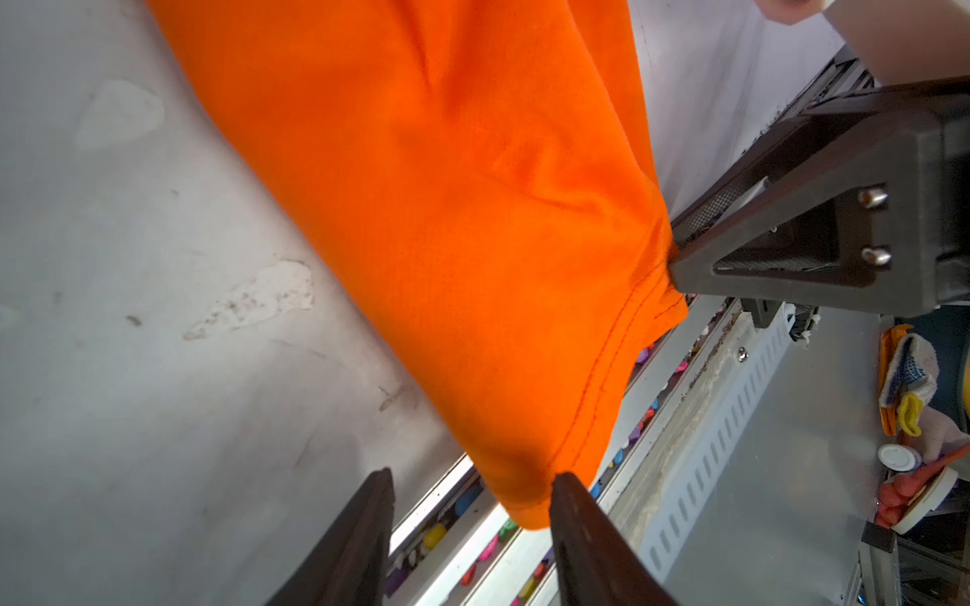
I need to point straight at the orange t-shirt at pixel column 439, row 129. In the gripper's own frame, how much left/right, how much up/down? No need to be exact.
0.01 m to the left / 0.08 m up
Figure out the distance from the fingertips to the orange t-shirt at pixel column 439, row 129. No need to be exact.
around 0.10 m
